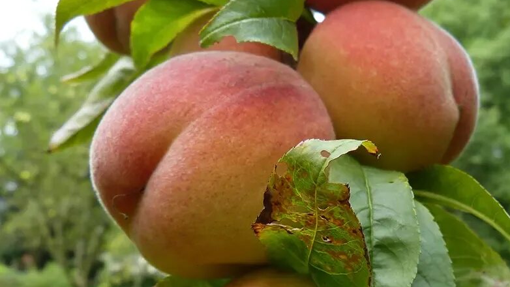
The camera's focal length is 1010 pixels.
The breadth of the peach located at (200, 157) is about 70 mm.
